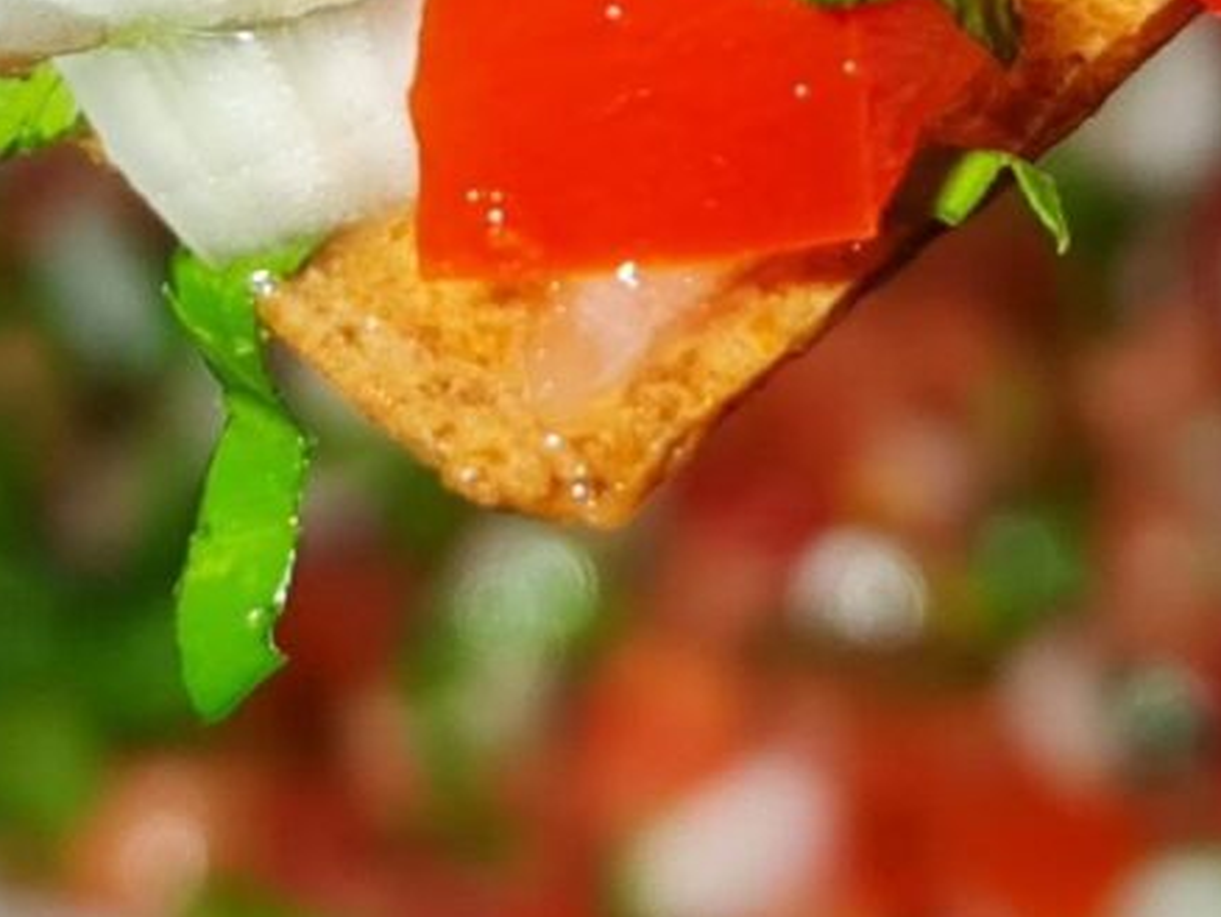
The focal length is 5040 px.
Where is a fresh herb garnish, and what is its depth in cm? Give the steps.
Position in the image: (241, 483)
Endpoints: (227, 712), (241, 260)
Size in the image = sqrt((241 - 227)**2 + (712 - 260)**2) = 452 px
Physical size ~ 1.5 cm
Distance = focal length * physical size / size in the image = 5040 * 1.5 / 452 = 16.7 cm
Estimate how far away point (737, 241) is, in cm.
16.2
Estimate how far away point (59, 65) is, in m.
0.17
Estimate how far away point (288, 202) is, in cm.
16.9
